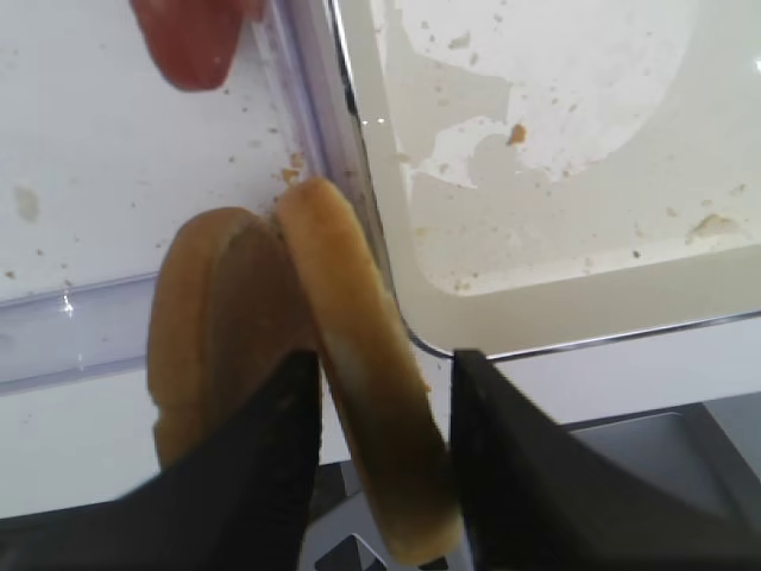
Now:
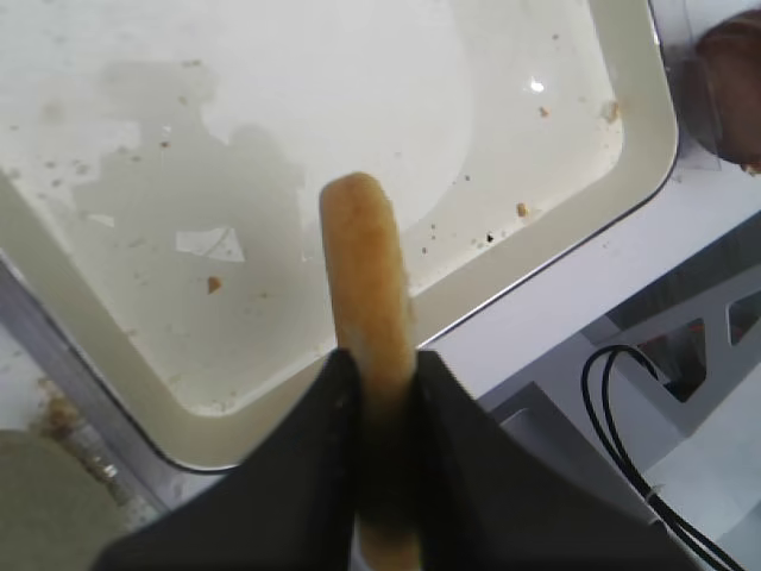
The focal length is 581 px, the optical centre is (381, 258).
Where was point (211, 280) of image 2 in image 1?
[522, 127]
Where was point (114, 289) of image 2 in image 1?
[413, 94]
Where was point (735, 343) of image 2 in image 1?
out of view
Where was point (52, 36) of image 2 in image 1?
out of view
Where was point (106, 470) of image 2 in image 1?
hidden
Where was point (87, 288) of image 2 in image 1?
[386, 80]
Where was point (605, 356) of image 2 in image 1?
out of view
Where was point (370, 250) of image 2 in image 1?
moved
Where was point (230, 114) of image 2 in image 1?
out of view
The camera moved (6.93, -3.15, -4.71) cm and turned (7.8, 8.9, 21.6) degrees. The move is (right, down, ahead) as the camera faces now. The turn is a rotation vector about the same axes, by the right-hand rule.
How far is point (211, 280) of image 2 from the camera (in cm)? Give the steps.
In image 1: (522, 127)
Lens distortion: small
Corrected for the turn = (522, 127) rotated by (-7.8, -8.9, -21.6) degrees = (388, 184)
Disparity in x = 388 - 211 = 177 px
Pixels from centre = 388 - 381 = 7 px
Depth = (focal length * move right - pixels from centre * move ahead) / disparity = (581 * 6.93 - 7 * (-4.71)) / 177 = (4026.33 - (-32.97)) / 177 = 4059.3 / 177 = 22.9 cm
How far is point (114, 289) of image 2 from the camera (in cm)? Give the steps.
In image 1: (413, 94)
Lens distortion: small
Corrected for the turn = (413, 94) rotated by (-7.8, -8.9, -21.6) degrees = (278, 190)
Disparity in x = 278 - 114 = 164 px
Pixels from centre = 278 - 381 = -103 px
Depth = (focal length * move right - pixels from centre * move ahead) / disparity = (581 * 6.93 - (-103) * (-4.71)) / 164 = (4026.33 - 485.13) / 164 = 3541.2 / 164 = 21.6 cm
